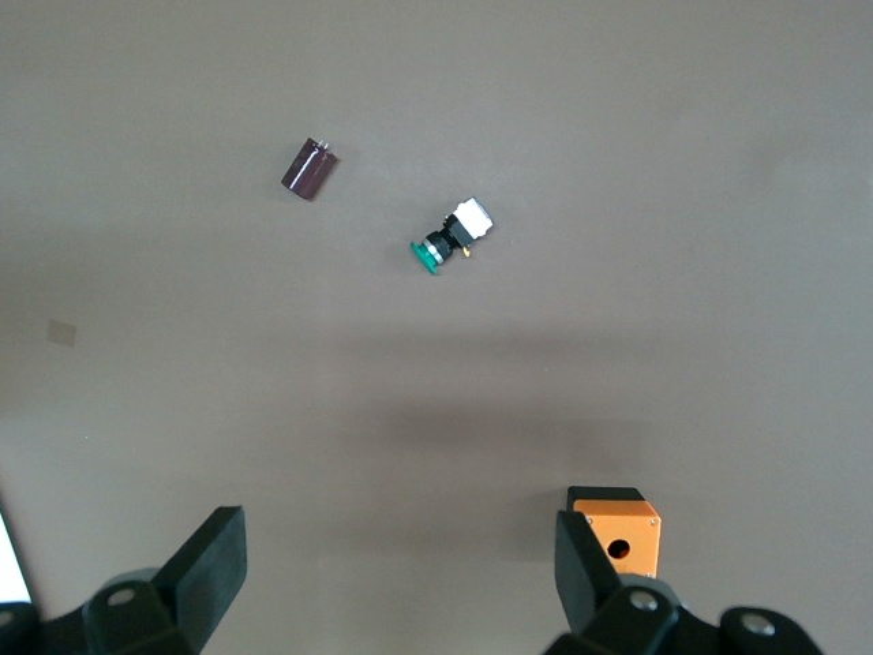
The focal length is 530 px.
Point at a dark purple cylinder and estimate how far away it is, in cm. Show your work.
Pixel: (310, 167)
Opposite edges: (295, 192), (325, 145)
Size in the image = sqrt((325 - 295)^2 + (192 - 145)^2) = 56 px
Real size: about 5.3 cm
Depth = focal length * real size / size in the image = 530 * 5.3 / 56 = 50.2 cm
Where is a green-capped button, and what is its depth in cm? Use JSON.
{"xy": [450, 239], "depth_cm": 50.7}
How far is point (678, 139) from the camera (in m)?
0.509
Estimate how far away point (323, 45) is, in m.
0.502
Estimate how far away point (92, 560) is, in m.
0.593
